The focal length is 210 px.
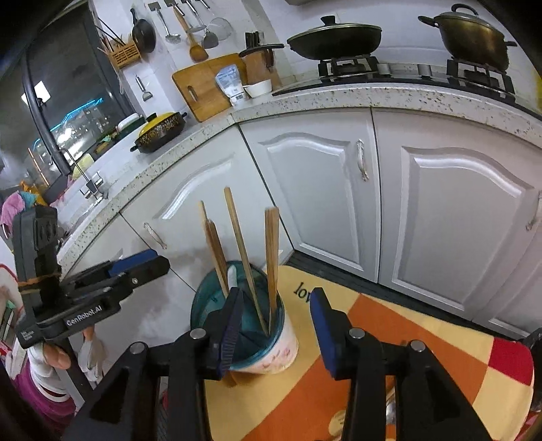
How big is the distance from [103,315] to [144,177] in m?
0.468

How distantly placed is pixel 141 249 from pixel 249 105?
0.547 metres

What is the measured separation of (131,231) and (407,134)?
716mm

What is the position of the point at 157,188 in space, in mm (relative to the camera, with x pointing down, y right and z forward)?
(-146, -326, 513)

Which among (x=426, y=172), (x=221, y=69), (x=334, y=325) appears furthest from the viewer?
(x=221, y=69)

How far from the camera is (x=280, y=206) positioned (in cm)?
85.5

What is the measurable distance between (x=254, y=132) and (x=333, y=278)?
668mm

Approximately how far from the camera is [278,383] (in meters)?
0.256

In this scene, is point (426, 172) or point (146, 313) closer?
point (426, 172)

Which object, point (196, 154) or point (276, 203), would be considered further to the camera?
point (276, 203)

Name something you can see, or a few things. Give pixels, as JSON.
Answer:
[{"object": "sink tap", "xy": [80, 171]}]

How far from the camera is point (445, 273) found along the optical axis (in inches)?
18.23

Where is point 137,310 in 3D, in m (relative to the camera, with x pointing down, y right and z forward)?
(0.231, -0.448, 0.556)

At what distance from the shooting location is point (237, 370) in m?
0.190

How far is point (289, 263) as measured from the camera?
1.040 metres

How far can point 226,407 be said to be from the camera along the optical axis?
246 mm

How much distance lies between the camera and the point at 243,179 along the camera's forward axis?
724 millimetres

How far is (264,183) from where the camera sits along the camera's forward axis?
2.614 feet
